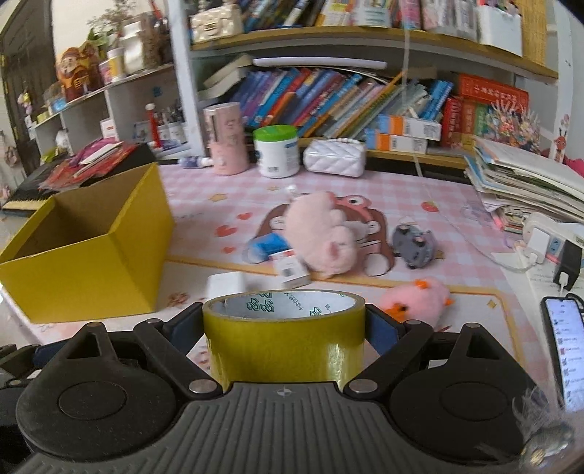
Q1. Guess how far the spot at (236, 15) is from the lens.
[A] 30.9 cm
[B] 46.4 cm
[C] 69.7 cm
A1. B

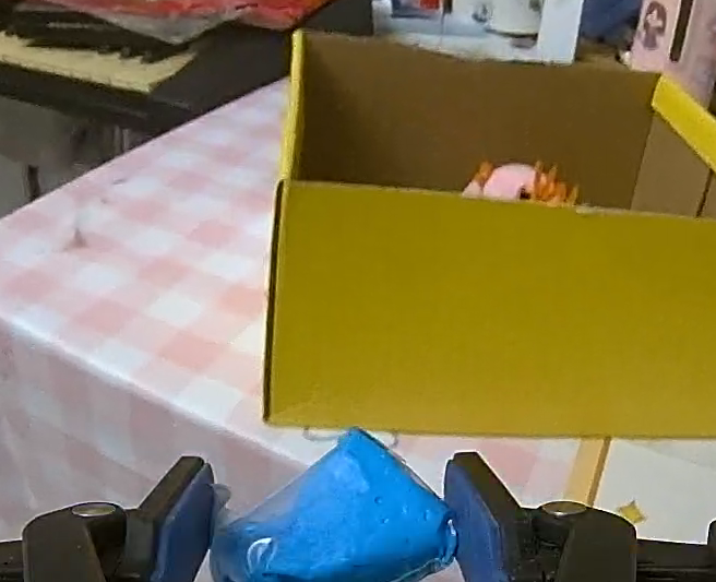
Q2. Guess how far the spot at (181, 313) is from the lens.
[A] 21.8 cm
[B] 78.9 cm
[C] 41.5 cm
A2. C

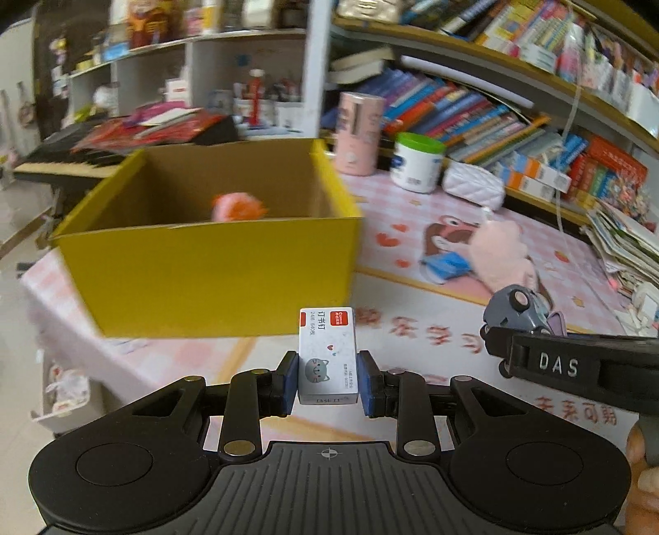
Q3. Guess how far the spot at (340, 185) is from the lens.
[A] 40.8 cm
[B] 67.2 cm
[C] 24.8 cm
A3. C

